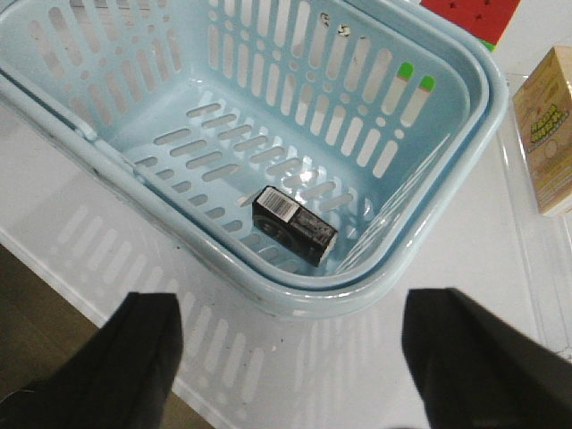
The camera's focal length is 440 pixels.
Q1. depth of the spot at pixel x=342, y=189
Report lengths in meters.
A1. It's about 0.445 meters away.

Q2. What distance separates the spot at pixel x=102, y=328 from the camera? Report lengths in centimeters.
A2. It's about 9.4 centimeters away.

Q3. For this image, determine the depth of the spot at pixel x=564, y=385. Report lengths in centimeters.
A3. Looks like 7.0 centimeters.

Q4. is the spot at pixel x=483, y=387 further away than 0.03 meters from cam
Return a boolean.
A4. true

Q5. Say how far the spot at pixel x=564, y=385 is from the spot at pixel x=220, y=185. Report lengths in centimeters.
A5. The distance is about 38.3 centimeters.

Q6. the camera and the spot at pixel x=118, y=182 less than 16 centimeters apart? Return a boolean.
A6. false

